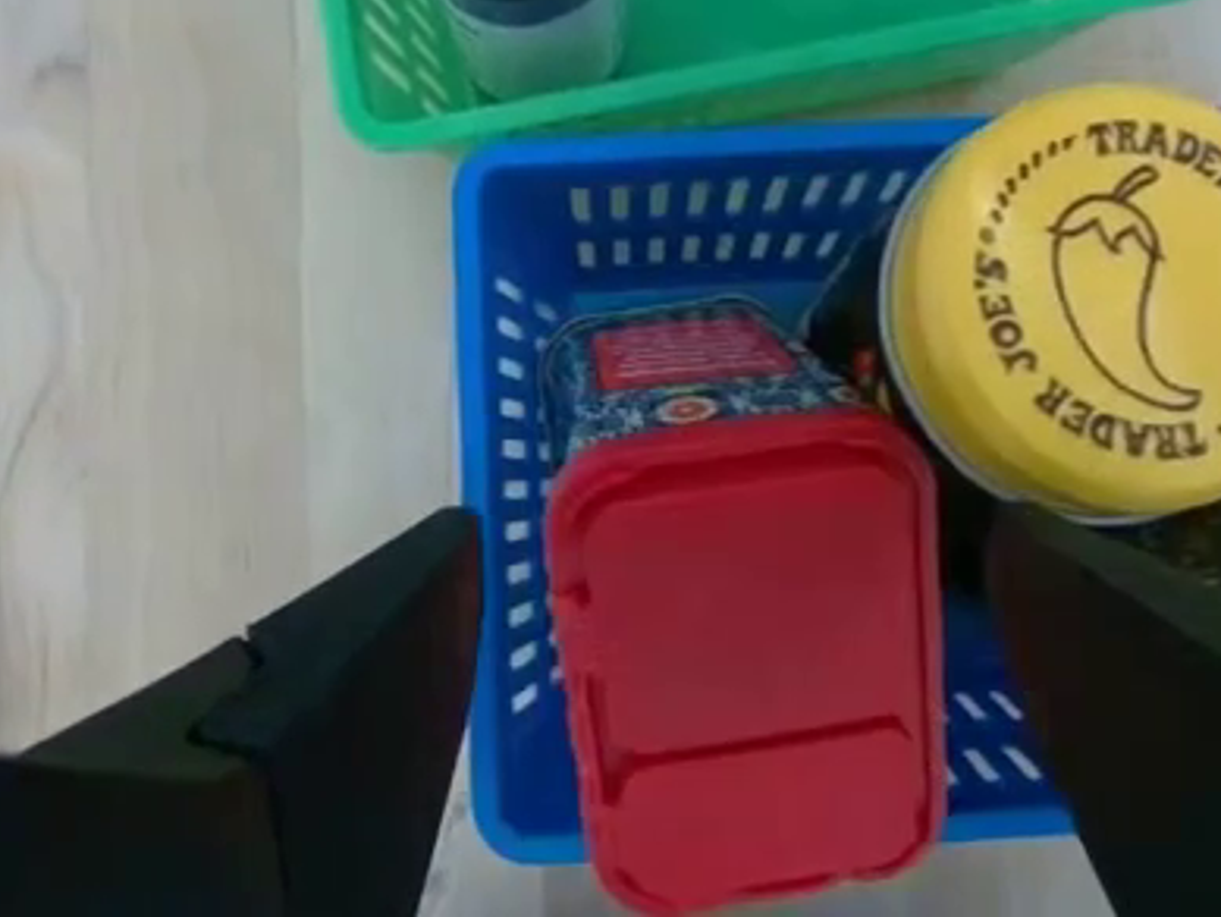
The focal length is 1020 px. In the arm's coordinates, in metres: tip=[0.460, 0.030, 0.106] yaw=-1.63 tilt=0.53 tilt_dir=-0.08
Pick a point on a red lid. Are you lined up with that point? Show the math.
Red lid: at (742, 526)
Going straight down, the gripper lands at: (724, 540)
Error right in the picture ≈ 0.002 m
Error up in the picture ≈ 0.002 m
Picture right, in the arm's axes = (cos(yaw), sin(yaw)) = (cos(-1.63), sin(-1.63)) = (-0.059, -0.998)
Picture up, in the arm's axes = (-sin(yaw), cos(yaw)) = (0.998, -0.059)
Move = error right * picture right + error up * picture up = 0.002 * (-0.059, -0.998) + 0.002 * (0.998, -0.059) = (0.002, -0.002) m
Goal = tip + move = (0.460, 0.030) + (0.002, -0.002) = (0.462, 0.028) m
Length of the move = sqrt(0.002^2 + (-0.002)^2) = 0.003 m
Lined up (within 0.02 m)? 0.003 < 0.02, so yes
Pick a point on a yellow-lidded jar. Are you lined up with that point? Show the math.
Yellow-lidded jar: at (1112, 284)
Going straight down, the gripper lands at: (724, 540)
Error right in the picture ≈ 0.042 m
Error up in the picture ≈ 0.027 m
Picture right, in the arm's axes = (cos(yaw), sin(yaw)) = (cos(-1.63), sin(-1.63)) = (-0.059, -0.998)
Picture up, in the arm's axes = (-sin(yaw), cos(yaw)) = (0.998, -0.059)
Move = error right * picture right + error up * picture up = 0.042 * (-0.059, -0.998) + 0.027 * (0.998, -0.059) = (0.024, -0.044) m
Goal = tip + move = (0.460, 0.030) + (0.024, -0.044) = (0.484, -0.014) m
Length of the move = sqrt(0.024^2 + (-0.044)^2) = 0.050 m
Lined up (within 0.02 m)? 0.050 >= 0.02, so no
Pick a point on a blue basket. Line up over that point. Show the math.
Blue basket: at (610, 224)
Going straight down, the gripper lands at: (724, 540)
Error right in the picture ≈ -0.014 m
Error up in the picture ≈ 0.057 m
Picture right, in the arm's axes = (cos(yaw), sin(yaw)) = (cos(-1.63), sin(-1.63)) = (-0.059, -0.998)
Picture up, in the arm's axes = (-sin(yaw), cos(yaw)) = (0.998, -0.059)
Move = error right * picture right + error up * picture up = -0.014 * (-0.059, -0.998) + 0.057 * (0.998, -0.059) = (0.058, 0.011) m
Goal = tip + move = (0.460, 0.030) + (0.058, 0.011) = (0.518, 0.041) m
Length of the move = sqrt(0.058^2 + 0.011^2) = 0.059 m
Lined up before the move (within 0.02 m)? 0.059 >= 0.02, so no
